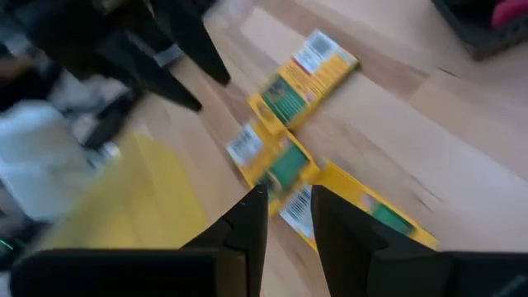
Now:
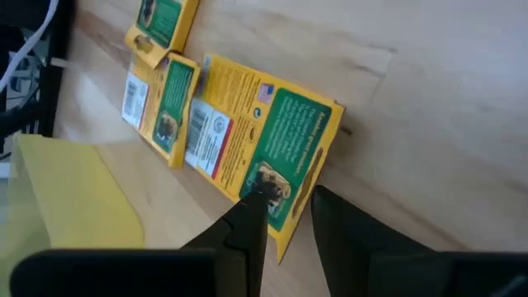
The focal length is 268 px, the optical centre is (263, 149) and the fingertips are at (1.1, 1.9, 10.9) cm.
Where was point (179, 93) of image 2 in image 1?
[291, 168]
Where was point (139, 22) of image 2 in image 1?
[265, 96]
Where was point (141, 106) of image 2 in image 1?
[250, 154]
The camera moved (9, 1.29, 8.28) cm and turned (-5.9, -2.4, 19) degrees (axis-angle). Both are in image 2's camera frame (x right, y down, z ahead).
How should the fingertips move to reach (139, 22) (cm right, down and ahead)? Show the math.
Match in image 1: (265, 96)
Lens distortion: small
With the camera's turn undone = (265, 96) rotated by (5.9, 2.4, -19) degrees = (254, 68)
Parallax in x = 254 - 139 = 115 px
Pixels from centre = 254 - 263 = -9 px
Depth = (focal length * move right - pixels from centre * move ahead) / parallax = (268 * 9 - (-9) * 8.28) / 115 = (2412 - (-74.52)) / 115 = 2486.52 / 115 = 21.6 cm
Right of the camera = (x - centre x) * depth / focal length = (139 - 263) * 21.6 / 268 = -10.0 cm
Down from the camera = (y - centre y) * depth / focal length = (22 - 149) * 21.6 / 268 = -10.2 cm
Offset = (right, down, depth) - fingertips = (-10.0, -10.2, 21.6) - (1.1, 1.9, 10.9) = (-11.1, -12.1, 10.7) cm
Between the fingers? no
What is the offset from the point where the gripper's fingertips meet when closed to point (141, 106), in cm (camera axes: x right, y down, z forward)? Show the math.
Match in image 1: (250, 154)
Lens distortion: small
With the camera's turn undone = (250, 154) rotated by (5.9, 2.4, -19) degrees = (259, 129)
Parallax in x = 259 - 141 = 118 px
Pixels from centre = 259 - 263 = -4 px
Depth = (focal length * move right - pixels from centre * move ahead) / parallax = (268 * 9 - (-4) * 8.28) / 118 = (2412 - (-33.12)) / 118 = 2445.12 / 118 = 20.7 cm
Right of the camera = (x - centre x) * depth / focal length = (141 - 263) * 20.7 / 268 = -9.4 cm
Down from the camera = (y - centre y) * depth / focal length = (106 - 149) * 20.7 / 268 = -3.3 cm
Offset = (right, down, depth) - fingertips = (-9.4, -3.3, 20.7) - (1.1, 1.9, 10.9) = (-10.5, -5.2, 9.8) cm
Between the fingers? no
